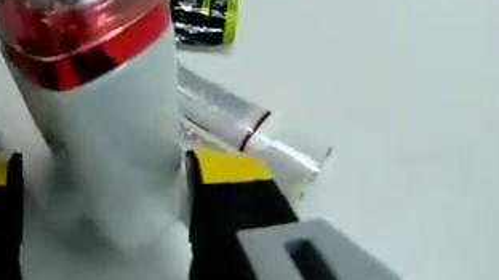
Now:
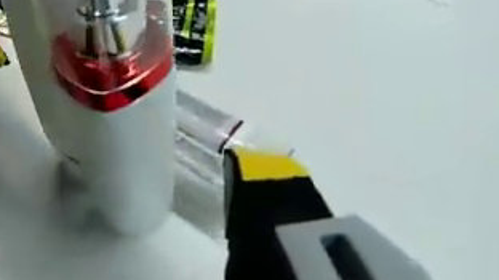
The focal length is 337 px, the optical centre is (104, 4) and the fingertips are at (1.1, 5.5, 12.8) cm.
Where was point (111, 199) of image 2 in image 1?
[98, 202]
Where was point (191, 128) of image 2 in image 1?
[204, 120]
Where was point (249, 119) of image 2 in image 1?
[277, 109]
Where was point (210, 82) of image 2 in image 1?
[232, 65]
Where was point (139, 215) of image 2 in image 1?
[136, 226]
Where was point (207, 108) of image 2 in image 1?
[228, 95]
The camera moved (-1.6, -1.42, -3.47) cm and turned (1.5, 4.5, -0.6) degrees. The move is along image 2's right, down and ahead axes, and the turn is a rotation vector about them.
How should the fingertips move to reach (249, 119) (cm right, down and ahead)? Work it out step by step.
Same point in image 1: (277, 109)
Lens distortion: too large to triangulate
Estimated depth ≈ 22.3 cm
Right of the camera ≈ 10.7 cm
Down from the camera ≈ 8.6 cm
Offset = (right, down, depth) - fingertips = (10.7, 8.6, 22.3) - (1.1, 5.5, 12.8) = (9.6, 3.1, 9.5) cm
Between the fingers? no
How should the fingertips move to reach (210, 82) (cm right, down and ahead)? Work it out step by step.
Same point in image 1: (232, 65)
Lens distortion: small
Without the rotation = (232, 65) rotated by (-1.5, -4.5, 0.6) degrees = (202, 74)
Shift in x = 202 - 210 = -8 px, too small to triangulate
Estimated depth ≈ 26.5 cm
Right of the camera ≈ 8.7 cm
Down from the camera ≈ 6.5 cm
Offset = (right, down, depth) - fingertips = (8.7, 6.5, 26.5) - (1.1, 5.5, 12.8) = (7.6, 1.0, 13.7) cm
Between the fingers? no
